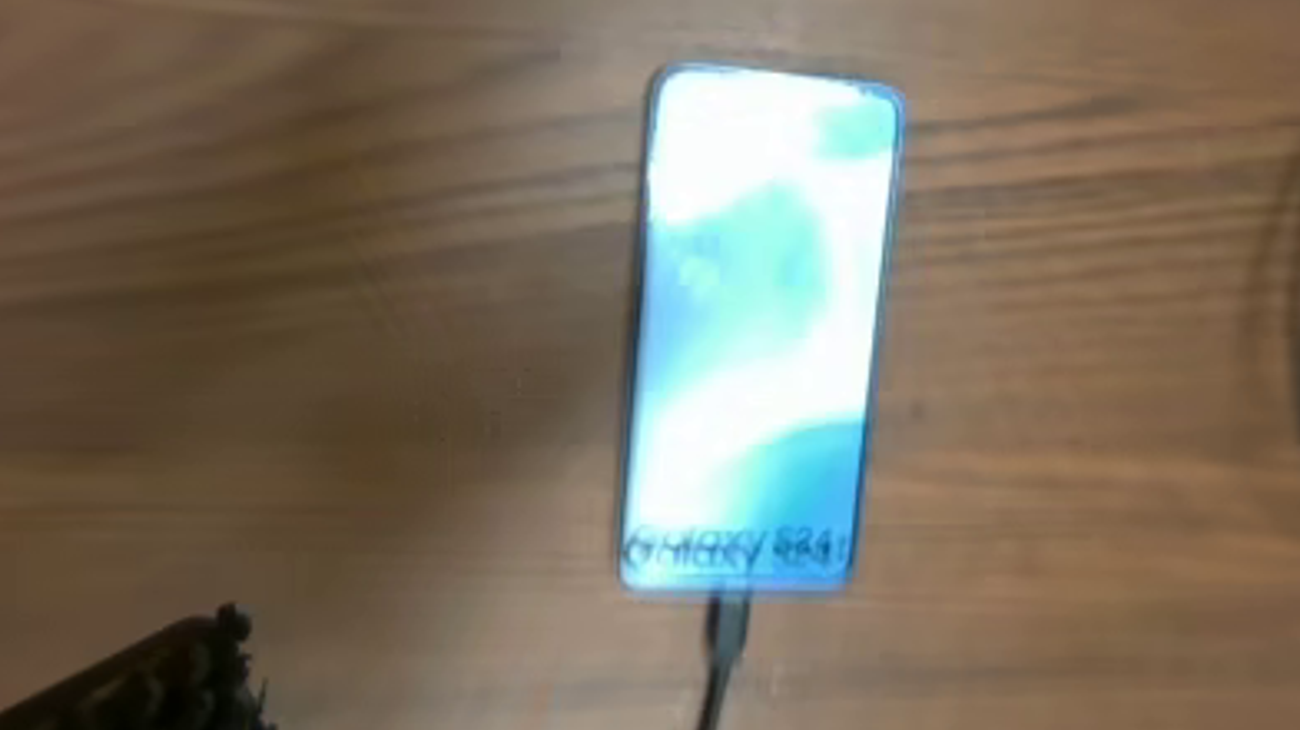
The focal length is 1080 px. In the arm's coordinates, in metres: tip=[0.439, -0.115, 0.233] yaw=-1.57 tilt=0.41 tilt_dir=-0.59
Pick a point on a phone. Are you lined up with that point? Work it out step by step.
Phone: pixel (767, 180)
Going straight down, the gripper lands at: (587, 321)
Gap right in the image ≈ 0.052 m
Gap up in the image ≈ 0.042 m
Image right, in the arm's axes = (cos(yaw), sin(yaw)) = (cos(-1.57), sin(-1.57)) = (0.001, -1.000)
Image up, in the arm's axes = (-sin(yaw), cos(yaw)) = (1.000, 0.001)
Move = gap right * image right + gap up * image up = 0.052 * (0.001, -1.000) + 0.042 * (1.000, 0.001) = (0.042, -0.052) m
New position = tip + move = (0.439, -0.115) + (0.042, -0.052) = (0.481, -0.167) m
Length of the move = sqrt(0.042^2 + (-0.052)^2) = 0.067 m
Lined up (within 0.02 m)? 0.067 >= 0.02, so no
